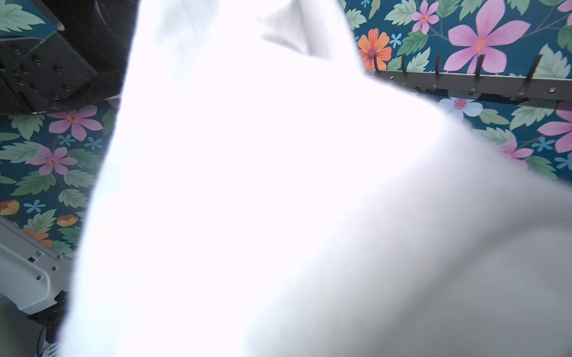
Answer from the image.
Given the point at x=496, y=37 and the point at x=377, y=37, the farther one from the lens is the point at x=377, y=37.
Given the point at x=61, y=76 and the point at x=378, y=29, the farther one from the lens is the point at x=378, y=29.
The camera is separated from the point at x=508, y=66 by 38 cm.
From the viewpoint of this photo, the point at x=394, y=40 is 46 cm away.
